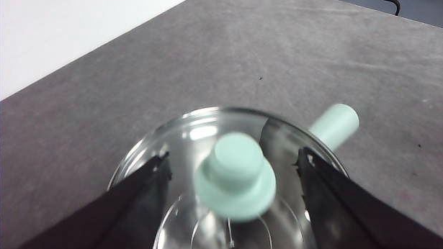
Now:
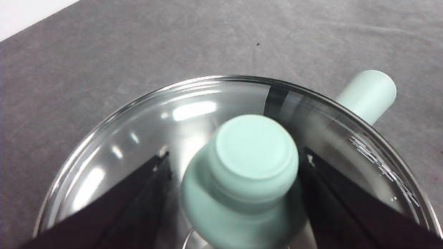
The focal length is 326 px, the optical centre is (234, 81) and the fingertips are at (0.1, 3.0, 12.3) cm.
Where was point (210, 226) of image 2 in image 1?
[211, 200]
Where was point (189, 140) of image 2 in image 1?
[201, 153]
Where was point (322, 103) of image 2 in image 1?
[296, 130]
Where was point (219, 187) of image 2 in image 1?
[215, 176]
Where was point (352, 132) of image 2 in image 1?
[317, 152]
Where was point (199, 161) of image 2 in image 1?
[204, 163]
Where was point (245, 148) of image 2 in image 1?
[232, 152]
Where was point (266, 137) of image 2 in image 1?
[245, 147]
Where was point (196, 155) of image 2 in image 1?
[203, 160]
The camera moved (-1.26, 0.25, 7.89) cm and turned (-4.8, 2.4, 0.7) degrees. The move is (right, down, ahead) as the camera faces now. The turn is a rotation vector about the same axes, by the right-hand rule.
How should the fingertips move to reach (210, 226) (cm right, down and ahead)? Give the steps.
In image 1: (211, 200)
Lens distortion: small
Corrected for the turn = (211, 200) rotated by (4.8, -2.4, -0.7) degrees = (199, 171)
Parallax in y = 171 − 226 = -55 px
Pixels from centre = 171 − 81 = 90 px
Depth = (focal length × move down − pixels from centre × move ahead) ÷ parallax = (326 × 0.25 − 90 × 7.89) ÷ (-55) = (81.5 − 710.1) ÷ (-55) = -628.6 ÷ (-55) = 11.4 cm
Right of the camera = (x − centre x) × depth ÷ focal length = (210 − 234) × 11.4 ÷ 326 = -0.8 cm
Down from the camera = (y − centre y) × depth ÷ focal length = (226 − 81) × 11.4 ÷ 326 = 5.1 cm
From the fingertips = (right, down, depth) − fingertips = (-0.8, 5.1, 11.4) − (0.1, 3.0, 12.3) = (-0.9, 2.1, -0.9) cm
Is that point where the fingertips would close? maybe
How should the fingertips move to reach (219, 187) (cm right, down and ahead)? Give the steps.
In image 1: (215, 176)
Lens distortion: small
Corrected for the turn = (215, 176) rotated by (4.8, -2.4, -0.7) degrees = (203, 148)
Parallax in y = 148 − 187 = -39 px
Pixels from centre = 148 − 81 = 67 px
Depth = (focal length × move down − pixels from centre × move ahead) ÷ parallax = (326 × 0.25 − 67 × 7.89) ÷ (-39) = (81.5 − 528.63) ÷ (-39) = -447.13 ÷ (-39) = 11.5 cm
Right of the camera = (x − centre x) × depth ÷ focal length = (219 − 234) × 11.5 ÷ 326 = -0.5 cm
Down from the camera = (y − centre y) × depth ÷ focal length = (187 − 81) × 11.5 ÷ 326 = 3.7 cm
From the fingertips = (right, down, depth) − fingertips = (-0.5, 3.7, 11.5) − (0.1, 3.0, 12.3) = (-0.6, 0.7, -0.8) cm
Is that point where the fingertips would close? yes
